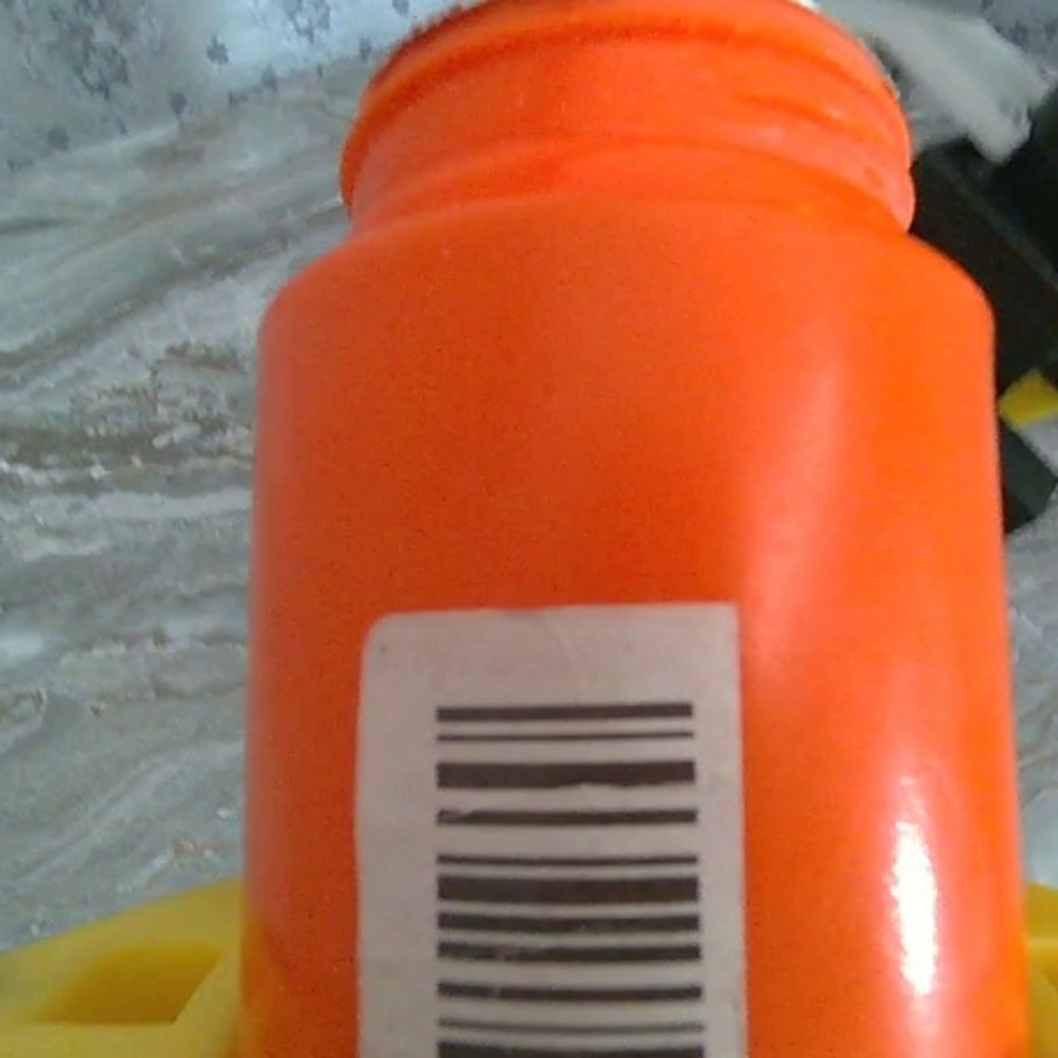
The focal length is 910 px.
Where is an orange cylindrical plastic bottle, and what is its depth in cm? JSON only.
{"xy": [632, 346], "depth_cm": 5.2}
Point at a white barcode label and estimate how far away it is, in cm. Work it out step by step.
Position in the image: (548, 764)
Endpoints: (358, 859), (741, 859)
Size in the image = 741 − 358 = 383 px
Real size ≈ 2.2 cm
Distance = focal length × real size ÷ size in the image = 910 × 2.2 ÷ 383 = 5.2 cm
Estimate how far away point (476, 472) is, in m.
0.053
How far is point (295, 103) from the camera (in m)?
0.475
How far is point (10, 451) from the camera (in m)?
0.312
